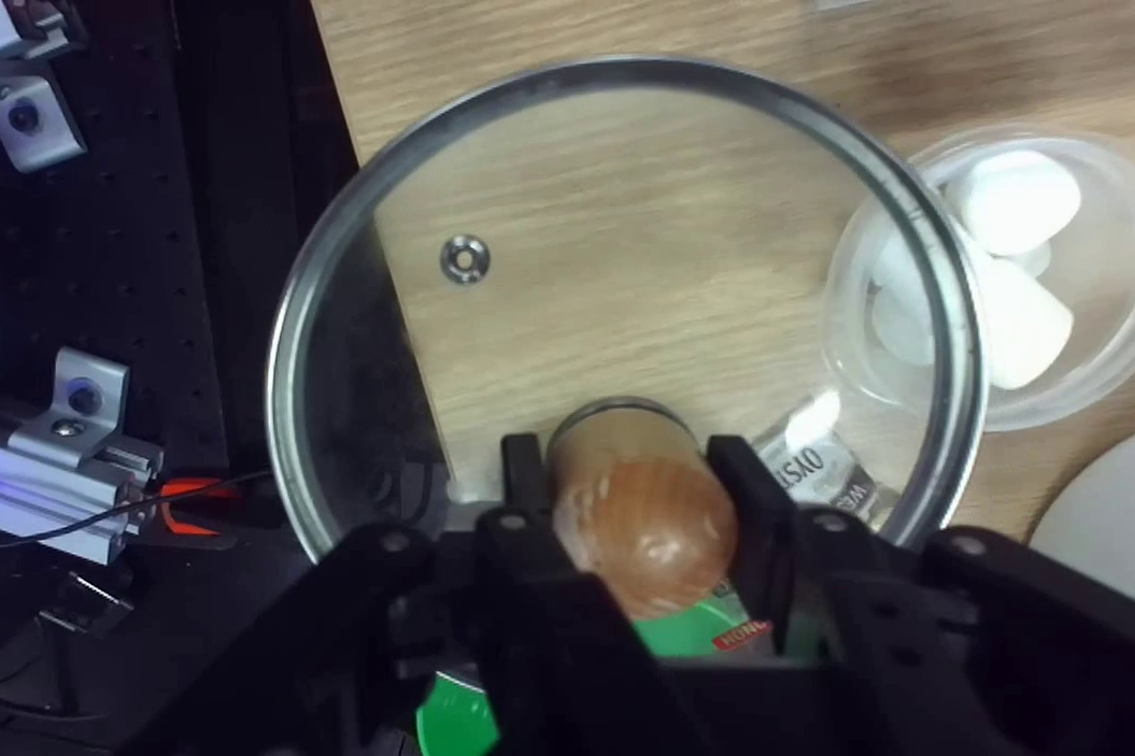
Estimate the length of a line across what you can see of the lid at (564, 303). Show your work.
Real size ≈ 16.9 cm
Edges: (279, 311), (969, 294)
Size in pixels = √((969 − 279)² + (311 − 294)²) = 690 px
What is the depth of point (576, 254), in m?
0.326
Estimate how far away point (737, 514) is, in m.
0.149
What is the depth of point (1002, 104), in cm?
28.8
